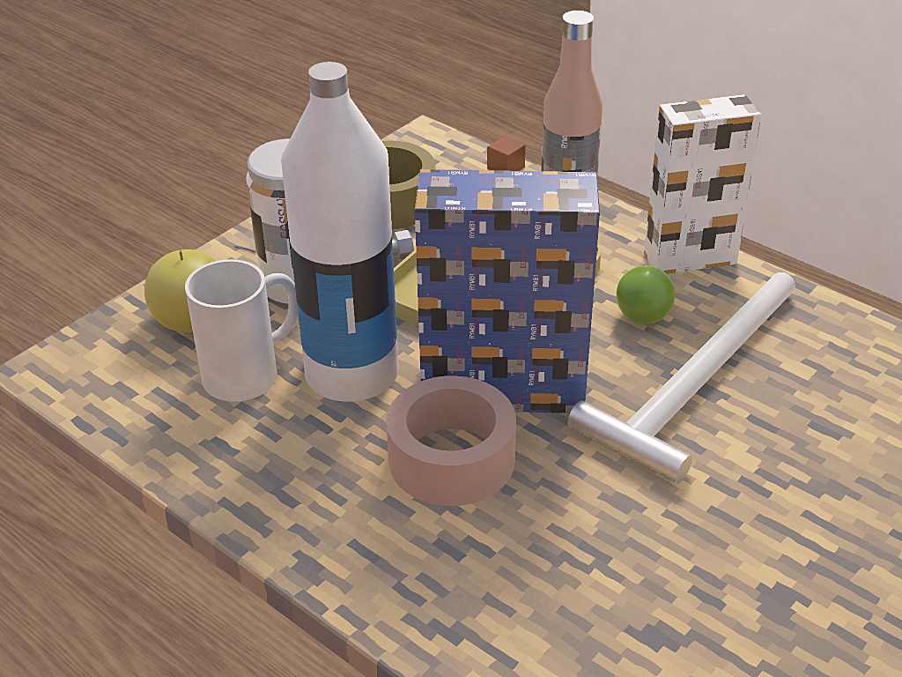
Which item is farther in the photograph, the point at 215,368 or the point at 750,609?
the point at 215,368

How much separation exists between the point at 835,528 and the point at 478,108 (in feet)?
8.242

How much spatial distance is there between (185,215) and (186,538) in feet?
6.801

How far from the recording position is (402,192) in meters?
1.349

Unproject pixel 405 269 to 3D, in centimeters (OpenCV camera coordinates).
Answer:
(-4.6, -7.1, 130.4)

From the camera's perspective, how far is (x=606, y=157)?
10.195 feet

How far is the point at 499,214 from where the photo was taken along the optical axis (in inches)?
40.04

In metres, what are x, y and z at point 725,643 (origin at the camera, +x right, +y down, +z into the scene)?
(0.206, 0.228, 0.958)

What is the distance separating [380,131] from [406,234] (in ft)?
6.761

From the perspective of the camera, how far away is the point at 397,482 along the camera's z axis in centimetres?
108.5

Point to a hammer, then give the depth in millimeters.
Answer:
(678, 390), 1138 millimeters

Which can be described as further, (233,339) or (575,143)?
(575,143)

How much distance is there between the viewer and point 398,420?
107.7 cm

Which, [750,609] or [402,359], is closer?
[750,609]

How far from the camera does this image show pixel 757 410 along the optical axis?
1152 millimetres

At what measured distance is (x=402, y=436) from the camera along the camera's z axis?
3.485 feet

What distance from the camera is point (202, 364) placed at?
1157 mm

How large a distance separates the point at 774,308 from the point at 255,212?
1.670ft

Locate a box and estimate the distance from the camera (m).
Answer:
(700, 182), 1.245 m
